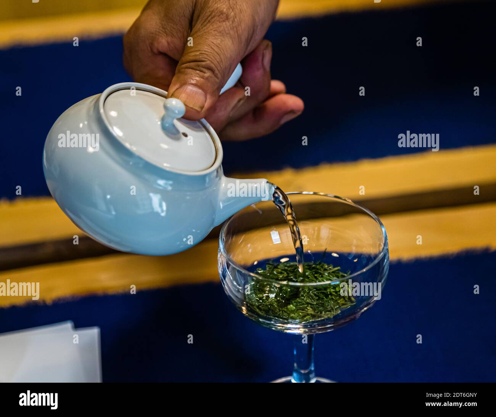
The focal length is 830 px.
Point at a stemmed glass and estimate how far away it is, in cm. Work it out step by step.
Pixel: (321, 243)
Opposite edges: (221, 279), (386, 248)
Size in pixels = √((386 - 221)² + (279 - 248)²) = 168 px
True size ≈ 10.3 cm
Depth = focal length × true size / size in pixels = 830 × 10.3 / 168 = 50.9 cm
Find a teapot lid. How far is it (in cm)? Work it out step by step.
Pixel: (158, 128)
Opposite edges: (102, 94), (214, 162)
Size in pixels = √((214 - 102)² + (162 - 94)²) = 131 px
True size ≈ 6.5 cm
Depth = focal length × true size / size in pixels = 830 × 6.5 / 131 = 41.2 cm
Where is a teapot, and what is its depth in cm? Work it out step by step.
Pixel: (142, 172)
Opposite edges: (47, 138), (269, 198)
Size in pixels = √((269 - 47)² + (198 - 138)²) = 230 px
True size ≈ 11.3 cm
Depth = focal length × true size / size in pixels = 830 × 11.3 / 230 = 40.8 cm
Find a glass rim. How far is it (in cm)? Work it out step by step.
Pixel: (321, 283)
Opposite edges: (226, 258), (387, 236)
Size in pixels = √((387 - 226)² + (258 - 236)²) = 162 px
True size ≈ 8.9 cm
Depth = focal length × true size / size in pixels = 830 × 8.9 / 162 = 45.6 cm
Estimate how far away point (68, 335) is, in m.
0.513
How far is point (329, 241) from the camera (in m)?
0.524
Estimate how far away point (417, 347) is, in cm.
50.4
